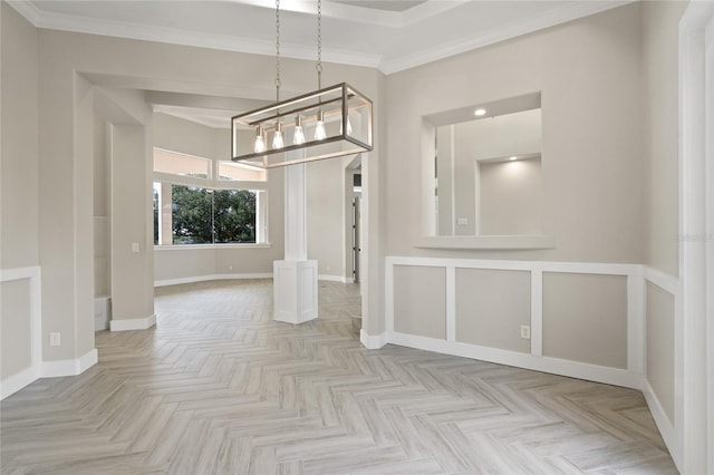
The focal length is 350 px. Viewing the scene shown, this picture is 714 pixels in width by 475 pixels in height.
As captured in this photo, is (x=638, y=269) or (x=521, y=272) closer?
(x=638, y=269)

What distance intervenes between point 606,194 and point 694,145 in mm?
1081

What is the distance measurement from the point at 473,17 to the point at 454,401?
312 cm

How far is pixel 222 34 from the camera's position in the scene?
3293 millimetres

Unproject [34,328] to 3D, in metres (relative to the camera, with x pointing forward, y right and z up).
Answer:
(2.91, -2.65, -0.75)

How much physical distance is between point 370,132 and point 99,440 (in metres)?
2.40

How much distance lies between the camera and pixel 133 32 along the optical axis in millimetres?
3152

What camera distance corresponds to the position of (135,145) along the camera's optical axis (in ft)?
14.9

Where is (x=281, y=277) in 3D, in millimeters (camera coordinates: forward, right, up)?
(4863, -1033, -543)

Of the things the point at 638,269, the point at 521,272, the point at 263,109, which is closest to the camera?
the point at 263,109

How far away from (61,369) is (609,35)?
523 centimetres

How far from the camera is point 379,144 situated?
380cm

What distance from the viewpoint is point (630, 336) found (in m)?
2.69

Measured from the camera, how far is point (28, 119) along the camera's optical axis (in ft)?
9.36

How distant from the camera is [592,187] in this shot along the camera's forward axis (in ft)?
9.28

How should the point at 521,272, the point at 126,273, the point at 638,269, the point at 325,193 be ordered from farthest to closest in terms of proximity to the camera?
the point at 325,193, the point at 126,273, the point at 521,272, the point at 638,269

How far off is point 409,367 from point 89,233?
3179 mm

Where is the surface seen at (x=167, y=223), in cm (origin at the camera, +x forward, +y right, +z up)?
(818, -436, 32)

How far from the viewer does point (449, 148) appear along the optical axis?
19.6ft

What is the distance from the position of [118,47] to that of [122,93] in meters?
0.91

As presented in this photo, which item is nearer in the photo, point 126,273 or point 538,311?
point 538,311

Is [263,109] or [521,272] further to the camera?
[521,272]

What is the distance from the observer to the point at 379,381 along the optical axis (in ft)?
9.41
